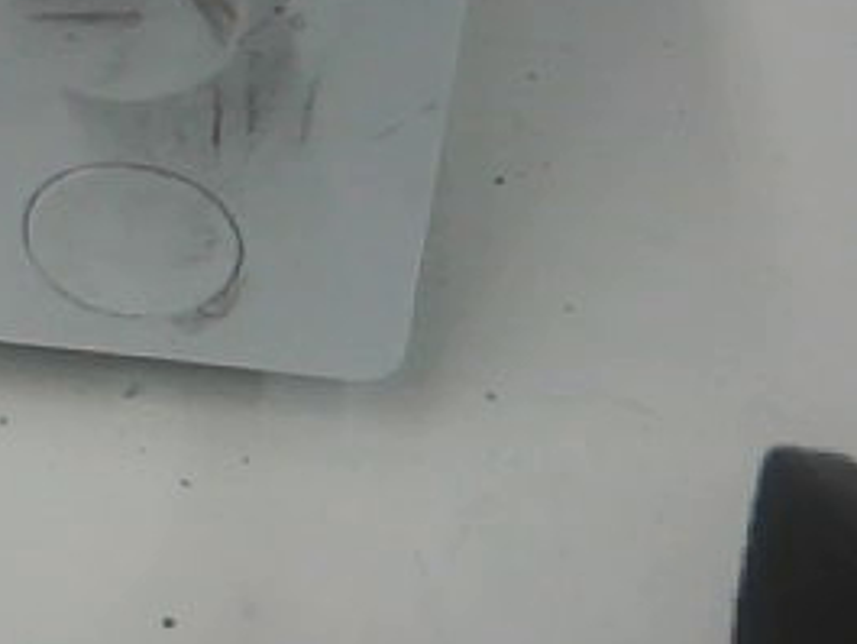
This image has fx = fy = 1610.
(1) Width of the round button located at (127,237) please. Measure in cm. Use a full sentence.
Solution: The round button located at (127,237) is roughly 3.5cm across.
